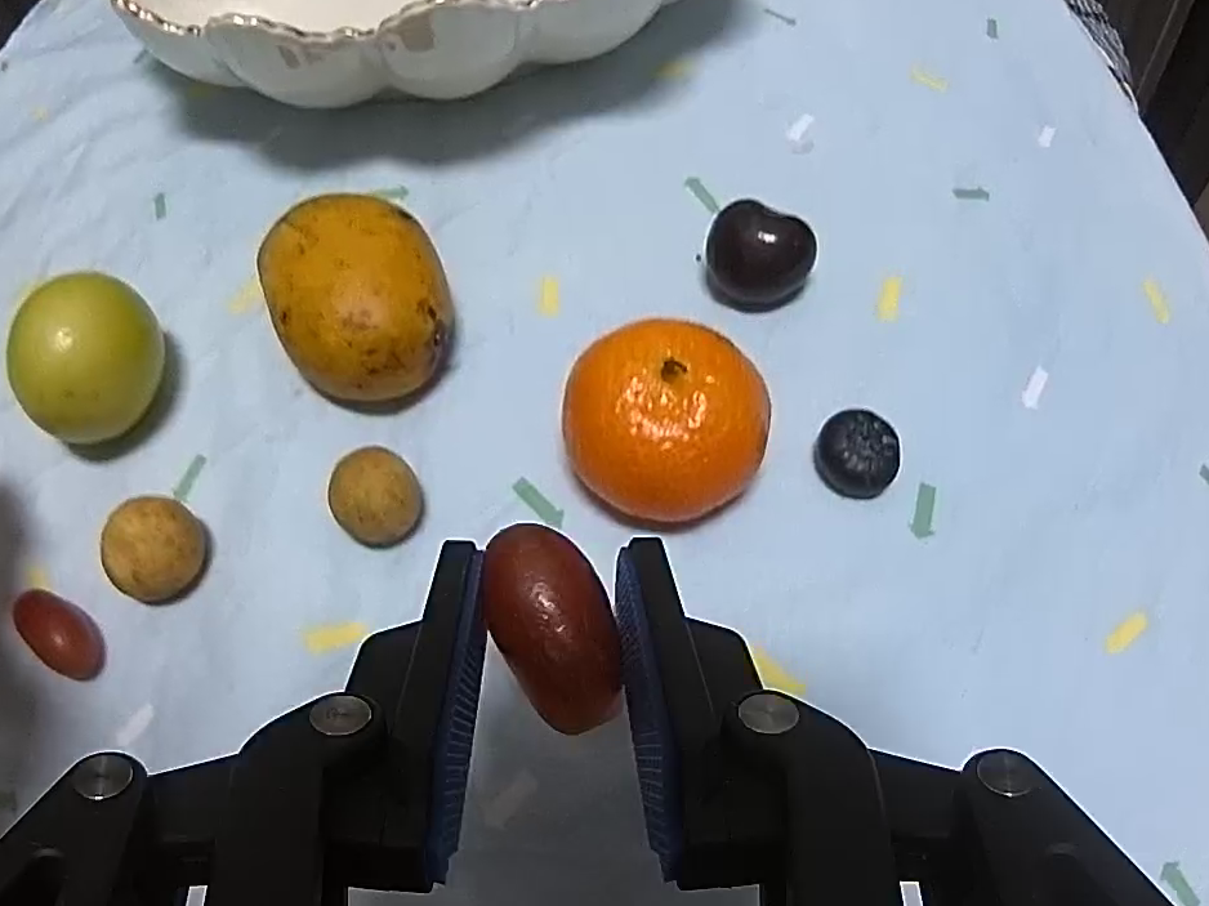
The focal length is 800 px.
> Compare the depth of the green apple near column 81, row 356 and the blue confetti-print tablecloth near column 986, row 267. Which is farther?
blue confetti-print tablecloth
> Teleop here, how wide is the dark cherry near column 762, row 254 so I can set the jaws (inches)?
1.2
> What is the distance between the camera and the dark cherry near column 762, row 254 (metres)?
0.202
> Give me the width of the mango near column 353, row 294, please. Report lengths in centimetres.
4.6
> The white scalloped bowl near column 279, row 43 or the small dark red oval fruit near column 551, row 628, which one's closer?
small dark red oval fruit
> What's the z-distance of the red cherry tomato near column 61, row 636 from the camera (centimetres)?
16.4
